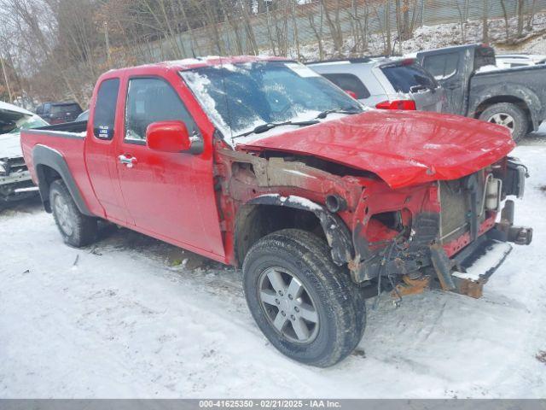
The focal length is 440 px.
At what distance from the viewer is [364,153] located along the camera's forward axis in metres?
2.55

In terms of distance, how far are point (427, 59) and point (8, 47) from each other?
94.9ft

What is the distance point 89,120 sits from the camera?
456cm

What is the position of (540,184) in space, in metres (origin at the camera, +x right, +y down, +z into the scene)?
(3.46, -0.26, 5.69)

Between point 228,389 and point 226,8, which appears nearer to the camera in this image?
point 228,389

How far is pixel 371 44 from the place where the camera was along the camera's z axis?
20.4 metres

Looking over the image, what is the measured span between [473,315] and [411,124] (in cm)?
149

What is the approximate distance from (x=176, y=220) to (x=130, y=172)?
0.66 m

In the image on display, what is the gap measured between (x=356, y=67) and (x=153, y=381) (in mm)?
5531

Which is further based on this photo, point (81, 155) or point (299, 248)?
point (81, 155)

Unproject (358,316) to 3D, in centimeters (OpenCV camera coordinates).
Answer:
(51, 67, 263)

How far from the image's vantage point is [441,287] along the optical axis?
2734mm

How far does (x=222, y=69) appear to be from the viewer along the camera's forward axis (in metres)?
3.70

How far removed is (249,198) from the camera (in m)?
3.04

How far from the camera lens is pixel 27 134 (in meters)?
5.74

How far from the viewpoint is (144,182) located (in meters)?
3.84

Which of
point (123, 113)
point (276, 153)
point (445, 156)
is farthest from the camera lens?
point (123, 113)

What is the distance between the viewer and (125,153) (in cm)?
395

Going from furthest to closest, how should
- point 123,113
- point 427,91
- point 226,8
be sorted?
point 226,8, point 427,91, point 123,113

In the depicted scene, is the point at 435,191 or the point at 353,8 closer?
the point at 435,191

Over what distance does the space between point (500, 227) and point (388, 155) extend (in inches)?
56.6

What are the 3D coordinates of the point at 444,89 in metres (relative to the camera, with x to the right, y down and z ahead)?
(3.25, -2.19, 8.30)

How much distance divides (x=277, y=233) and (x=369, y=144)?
0.82m
